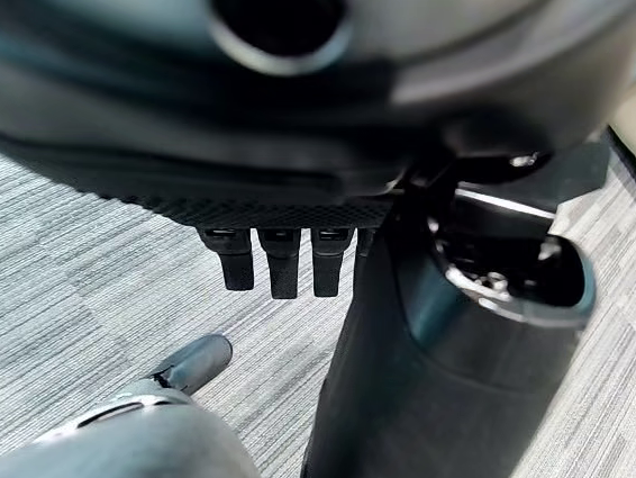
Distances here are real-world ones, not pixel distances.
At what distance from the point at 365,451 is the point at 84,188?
0.076 metres

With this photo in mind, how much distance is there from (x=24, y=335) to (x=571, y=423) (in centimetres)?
106.2

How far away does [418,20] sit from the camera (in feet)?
0.144

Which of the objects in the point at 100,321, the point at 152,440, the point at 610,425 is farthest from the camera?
the point at 610,425

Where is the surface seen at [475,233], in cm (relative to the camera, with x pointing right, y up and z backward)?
(2.9, 0.1, -6.3)

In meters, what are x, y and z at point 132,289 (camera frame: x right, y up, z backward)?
(-0.304, -0.084, -0.564)

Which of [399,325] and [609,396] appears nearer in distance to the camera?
[399,325]

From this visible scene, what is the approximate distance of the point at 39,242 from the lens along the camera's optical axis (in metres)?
0.554

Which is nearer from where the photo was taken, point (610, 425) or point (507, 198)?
point (507, 198)

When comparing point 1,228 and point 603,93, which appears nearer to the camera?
point 603,93

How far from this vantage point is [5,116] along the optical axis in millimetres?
54

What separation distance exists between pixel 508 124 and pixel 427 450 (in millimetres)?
59

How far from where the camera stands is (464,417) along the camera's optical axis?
0.190ft

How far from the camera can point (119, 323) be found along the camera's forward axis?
0.544 meters

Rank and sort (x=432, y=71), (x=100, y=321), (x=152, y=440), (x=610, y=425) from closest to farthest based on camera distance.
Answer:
1. (x=432, y=71)
2. (x=152, y=440)
3. (x=100, y=321)
4. (x=610, y=425)

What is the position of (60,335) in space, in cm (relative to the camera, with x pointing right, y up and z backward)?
(-39.1, -14.7, -52.1)

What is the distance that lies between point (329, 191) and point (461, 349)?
0.036m

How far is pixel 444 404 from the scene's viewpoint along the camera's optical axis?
0.190 ft

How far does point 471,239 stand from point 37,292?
661 millimetres

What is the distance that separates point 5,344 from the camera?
501mm

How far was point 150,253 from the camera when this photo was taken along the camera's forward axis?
58.9 cm

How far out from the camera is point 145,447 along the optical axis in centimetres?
14.7

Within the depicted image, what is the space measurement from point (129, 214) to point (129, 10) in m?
0.632
